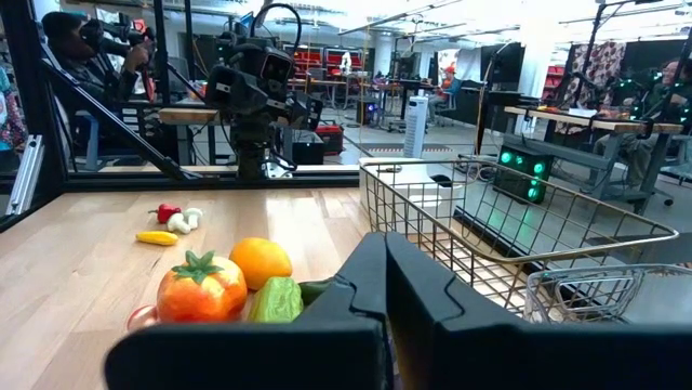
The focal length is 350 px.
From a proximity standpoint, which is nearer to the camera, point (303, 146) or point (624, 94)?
point (303, 146)

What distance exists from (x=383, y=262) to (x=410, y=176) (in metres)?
0.703

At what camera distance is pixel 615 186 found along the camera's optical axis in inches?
122.73

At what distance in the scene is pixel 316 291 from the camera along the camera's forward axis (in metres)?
0.387

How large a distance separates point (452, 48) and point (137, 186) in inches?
200.45

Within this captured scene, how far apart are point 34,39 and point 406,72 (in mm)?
4973

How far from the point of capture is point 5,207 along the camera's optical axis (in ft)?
2.032

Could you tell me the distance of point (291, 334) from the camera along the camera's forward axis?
3.5 cm

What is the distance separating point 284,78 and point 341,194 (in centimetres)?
32.4

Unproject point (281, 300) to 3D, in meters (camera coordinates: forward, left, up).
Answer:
(0.325, 0.061, -0.097)

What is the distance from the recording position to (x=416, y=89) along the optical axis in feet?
16.865

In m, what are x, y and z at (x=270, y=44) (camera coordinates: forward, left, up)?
(0.589, 0.129, 0.253)

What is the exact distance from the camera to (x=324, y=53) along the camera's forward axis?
4.849m

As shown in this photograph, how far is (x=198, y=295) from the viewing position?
0.328 meters

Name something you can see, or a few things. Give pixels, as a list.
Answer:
- person [76, 34]

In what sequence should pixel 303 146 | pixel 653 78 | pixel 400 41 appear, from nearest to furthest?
pixel 303 146
pixel 653 78
pixel 400 41

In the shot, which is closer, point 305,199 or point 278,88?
point 278,88

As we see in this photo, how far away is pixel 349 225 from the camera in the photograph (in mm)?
664
